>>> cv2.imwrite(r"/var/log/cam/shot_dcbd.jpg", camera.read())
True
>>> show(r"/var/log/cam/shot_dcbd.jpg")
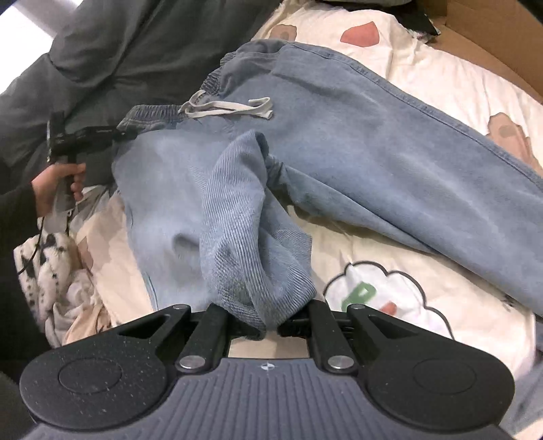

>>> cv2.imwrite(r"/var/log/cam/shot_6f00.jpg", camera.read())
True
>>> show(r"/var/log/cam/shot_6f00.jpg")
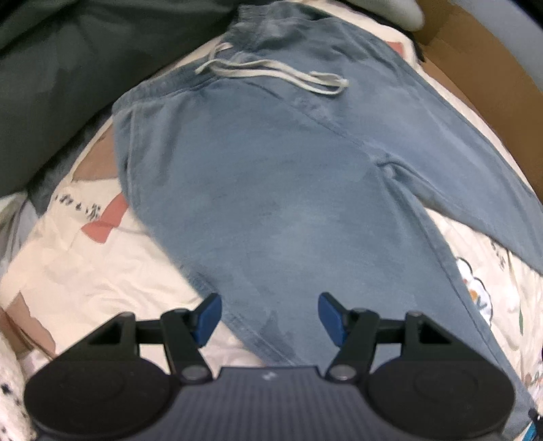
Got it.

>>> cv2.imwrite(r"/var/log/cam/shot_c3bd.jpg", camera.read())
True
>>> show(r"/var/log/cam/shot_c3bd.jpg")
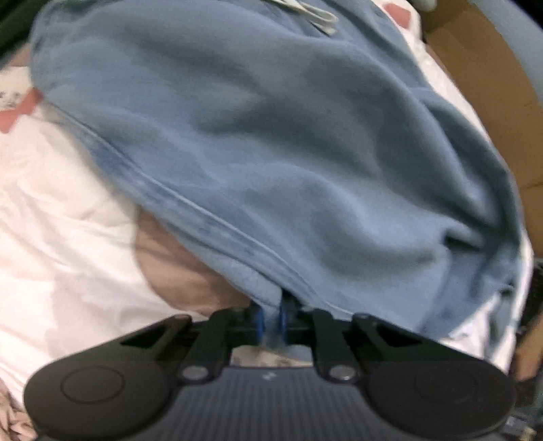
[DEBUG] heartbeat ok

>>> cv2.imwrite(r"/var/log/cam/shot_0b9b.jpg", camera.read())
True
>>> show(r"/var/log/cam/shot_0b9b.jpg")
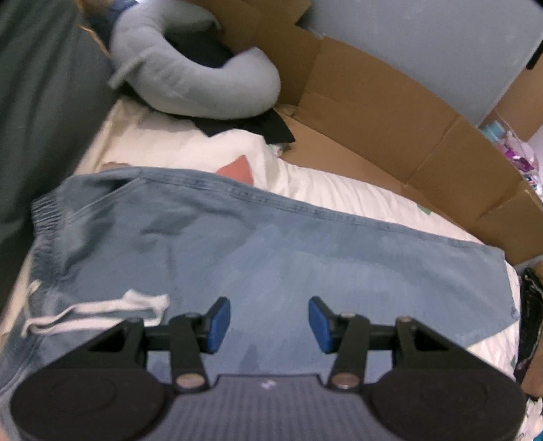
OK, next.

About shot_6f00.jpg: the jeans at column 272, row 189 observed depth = 254 mm
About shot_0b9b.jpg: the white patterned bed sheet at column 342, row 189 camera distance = 417 mm
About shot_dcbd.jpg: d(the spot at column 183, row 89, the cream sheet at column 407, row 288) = 545 mm
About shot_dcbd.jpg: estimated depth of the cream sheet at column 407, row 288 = 235 mm
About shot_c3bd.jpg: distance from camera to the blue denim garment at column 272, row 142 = 130 mm
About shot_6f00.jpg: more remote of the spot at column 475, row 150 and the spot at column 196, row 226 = the spot at column 475, row 150
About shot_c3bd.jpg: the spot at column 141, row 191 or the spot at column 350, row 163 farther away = the spot at column 350, row 163
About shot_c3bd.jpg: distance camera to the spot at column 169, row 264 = 124 mm
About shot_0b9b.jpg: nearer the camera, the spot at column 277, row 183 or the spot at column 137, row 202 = the spot at column 137, row 202
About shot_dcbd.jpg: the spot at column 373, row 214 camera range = 250 mm
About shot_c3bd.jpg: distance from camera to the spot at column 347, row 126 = 130 mm
